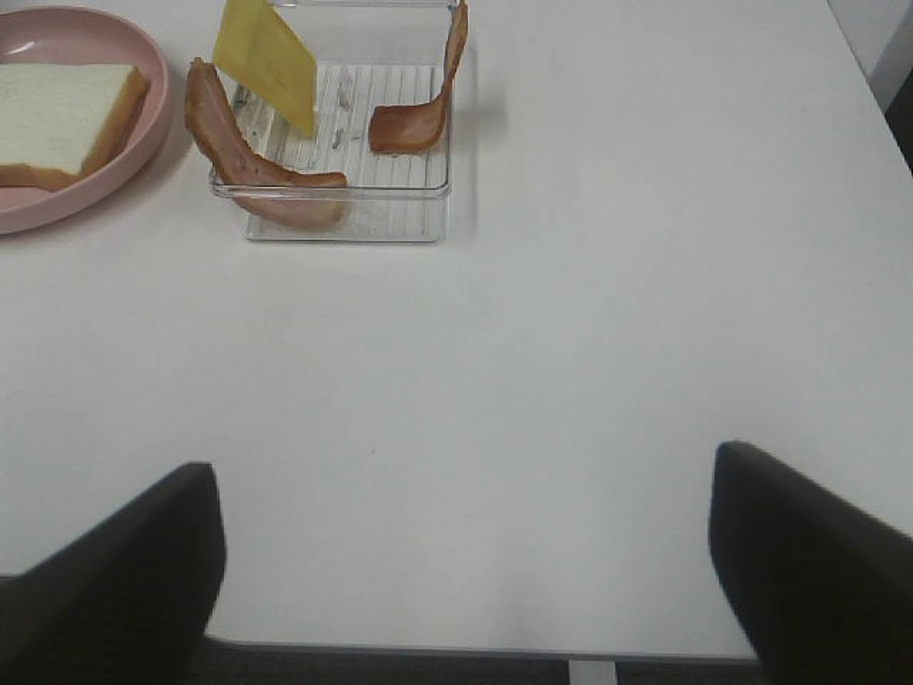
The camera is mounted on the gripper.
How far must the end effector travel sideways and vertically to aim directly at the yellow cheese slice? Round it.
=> 12 cm to the left, 7 cm up.
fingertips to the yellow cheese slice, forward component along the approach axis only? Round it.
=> 38 cm.
